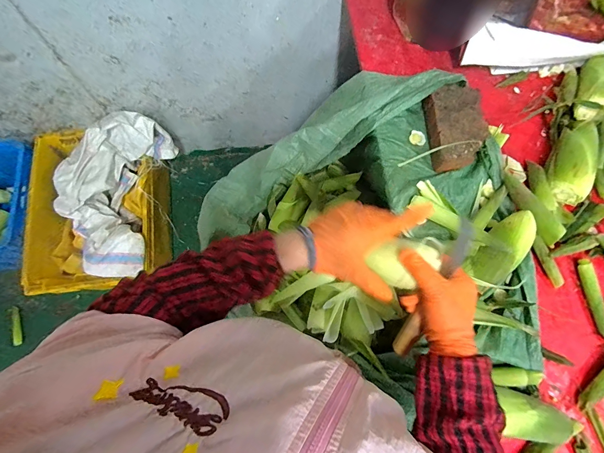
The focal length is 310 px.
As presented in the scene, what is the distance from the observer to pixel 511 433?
0.469 m

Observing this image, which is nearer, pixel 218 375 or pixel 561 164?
pixel 218 375

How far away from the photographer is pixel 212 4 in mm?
807

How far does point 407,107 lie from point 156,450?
0.709m

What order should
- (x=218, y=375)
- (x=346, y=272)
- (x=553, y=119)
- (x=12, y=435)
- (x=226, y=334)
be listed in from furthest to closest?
1. (x=553, y=119)
2. (x=346, y=272)
3. (x=226, y=334)
4. (x=218, y=375)
5. (x=12, y=435)

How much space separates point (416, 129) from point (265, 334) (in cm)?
57.5

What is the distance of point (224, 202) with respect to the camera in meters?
0.855

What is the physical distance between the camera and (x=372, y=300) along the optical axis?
65.9 cm

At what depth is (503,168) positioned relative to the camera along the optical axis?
64.6 cm

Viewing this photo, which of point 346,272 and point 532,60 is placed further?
point 532,60

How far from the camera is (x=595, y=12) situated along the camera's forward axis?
0.783m

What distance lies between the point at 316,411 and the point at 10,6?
1.131m

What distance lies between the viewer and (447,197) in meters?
0.644

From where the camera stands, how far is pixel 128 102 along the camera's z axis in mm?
1101

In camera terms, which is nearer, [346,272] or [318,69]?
[346,272]

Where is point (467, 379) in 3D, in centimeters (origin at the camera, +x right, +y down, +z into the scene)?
(17.5, 16.2, 32.7)

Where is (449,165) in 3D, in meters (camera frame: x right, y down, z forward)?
(0.305, -0.127, 0.637)

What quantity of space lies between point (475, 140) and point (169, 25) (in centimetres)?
84.1

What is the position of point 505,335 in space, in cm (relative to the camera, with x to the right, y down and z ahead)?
(35.5, 19.0, 53.8)

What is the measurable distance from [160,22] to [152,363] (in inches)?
36.36

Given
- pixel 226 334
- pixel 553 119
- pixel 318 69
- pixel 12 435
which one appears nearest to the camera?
pixel 12 435

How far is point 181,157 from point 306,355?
1346mm

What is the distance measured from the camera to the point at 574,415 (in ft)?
1.776
